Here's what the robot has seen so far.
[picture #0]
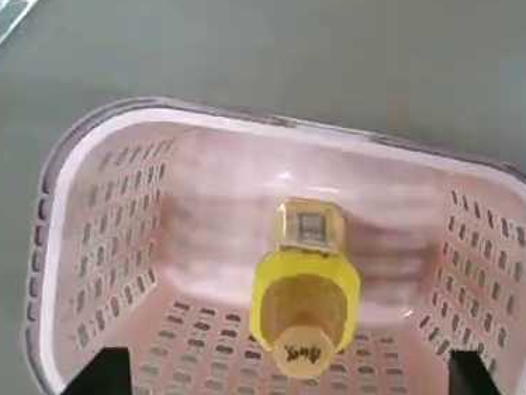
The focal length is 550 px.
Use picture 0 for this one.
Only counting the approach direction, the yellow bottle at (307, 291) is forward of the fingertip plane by 12.9 cm.
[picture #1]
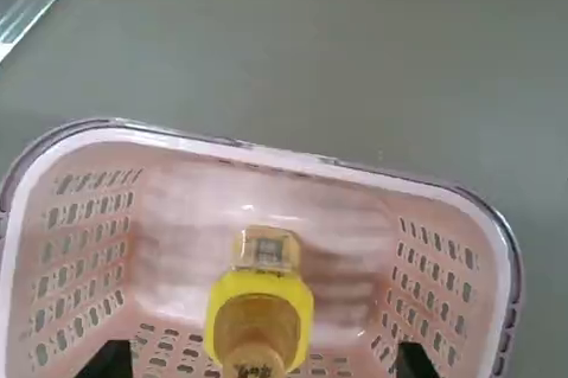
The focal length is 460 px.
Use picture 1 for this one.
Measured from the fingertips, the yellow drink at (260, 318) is 8.2 cm away.
